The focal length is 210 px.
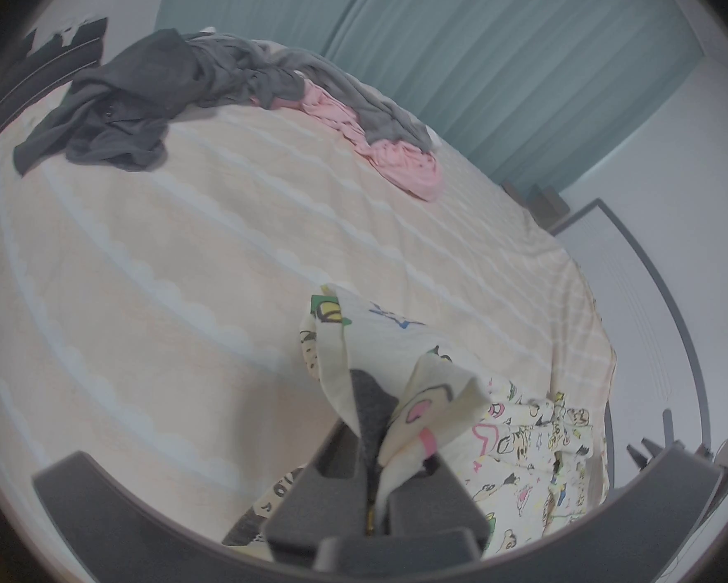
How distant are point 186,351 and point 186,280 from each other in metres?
0.050

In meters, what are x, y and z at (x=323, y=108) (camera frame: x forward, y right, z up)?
(0.314, -0.080, 0.335)

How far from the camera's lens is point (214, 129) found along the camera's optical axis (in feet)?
0.652

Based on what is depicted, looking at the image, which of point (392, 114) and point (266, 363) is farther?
point (392, 114)

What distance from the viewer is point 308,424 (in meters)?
0.127

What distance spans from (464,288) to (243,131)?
1.239 ft

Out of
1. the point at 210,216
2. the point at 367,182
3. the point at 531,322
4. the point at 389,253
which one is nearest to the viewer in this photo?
the point at 210,216

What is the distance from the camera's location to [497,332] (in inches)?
10.98

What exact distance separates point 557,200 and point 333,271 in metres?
1.685

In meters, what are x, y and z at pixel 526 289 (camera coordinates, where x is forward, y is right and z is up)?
(0.429, 0.388, 0.001)

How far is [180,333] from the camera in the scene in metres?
0.112

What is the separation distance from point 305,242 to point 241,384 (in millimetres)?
128

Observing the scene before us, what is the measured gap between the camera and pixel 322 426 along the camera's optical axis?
131mm

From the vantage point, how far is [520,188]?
1247mm

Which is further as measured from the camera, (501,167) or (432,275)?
(501,167)

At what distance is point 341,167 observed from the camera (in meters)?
0.278

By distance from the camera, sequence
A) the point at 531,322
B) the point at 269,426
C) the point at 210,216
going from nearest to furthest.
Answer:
the point at 269,426
the point at 210,216
the point at 531,322

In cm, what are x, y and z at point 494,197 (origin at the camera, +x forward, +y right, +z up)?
(74.3, 53.8, 38.7)

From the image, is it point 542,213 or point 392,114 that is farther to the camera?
point 542,213

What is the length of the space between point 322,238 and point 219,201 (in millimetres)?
104

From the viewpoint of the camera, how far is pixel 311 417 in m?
0.130

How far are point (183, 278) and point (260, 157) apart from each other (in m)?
0.173

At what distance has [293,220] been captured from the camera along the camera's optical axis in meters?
0.196
